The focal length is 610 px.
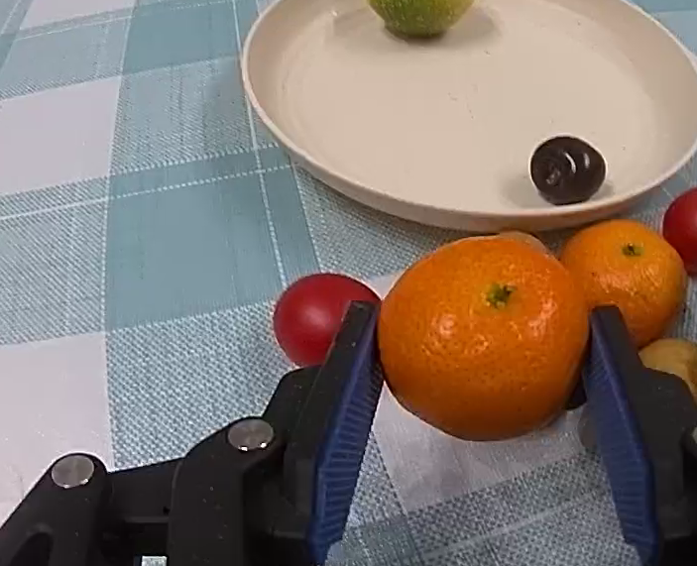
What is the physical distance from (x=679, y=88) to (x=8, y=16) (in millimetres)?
388

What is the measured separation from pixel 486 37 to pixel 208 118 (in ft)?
0.466

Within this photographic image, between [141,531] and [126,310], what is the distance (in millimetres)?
123

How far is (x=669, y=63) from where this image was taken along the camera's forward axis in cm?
23.6

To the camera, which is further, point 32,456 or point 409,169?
point 409,169

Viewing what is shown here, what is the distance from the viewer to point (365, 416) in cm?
10.7

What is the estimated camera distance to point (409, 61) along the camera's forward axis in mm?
265

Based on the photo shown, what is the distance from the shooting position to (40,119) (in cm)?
25.3

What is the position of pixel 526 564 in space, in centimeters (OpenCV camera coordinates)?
(4.0, 7.3, 13.9)

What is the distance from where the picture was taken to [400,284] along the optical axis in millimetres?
117

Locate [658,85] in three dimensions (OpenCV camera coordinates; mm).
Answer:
(139, -87, 239)

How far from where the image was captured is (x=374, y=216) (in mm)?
214

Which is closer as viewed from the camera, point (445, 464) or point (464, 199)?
point (445, 464)

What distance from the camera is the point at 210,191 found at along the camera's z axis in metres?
0.222

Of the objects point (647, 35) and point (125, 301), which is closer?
point (125, 301)

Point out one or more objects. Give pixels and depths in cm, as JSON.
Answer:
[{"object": "cream plate", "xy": [341, 125], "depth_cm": 23.7}, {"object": "checked counter", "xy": [35, 173], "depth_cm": 23.1}, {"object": "dark passion fruit", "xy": [566, 169], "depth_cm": 19.3}, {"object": "large mandarin", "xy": [483, 337], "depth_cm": 10.1}, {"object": "smaller mandarin", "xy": [623, 273], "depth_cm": 15.4}]

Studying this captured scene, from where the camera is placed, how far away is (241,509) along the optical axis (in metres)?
0.074

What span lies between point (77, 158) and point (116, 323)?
8.8 cm
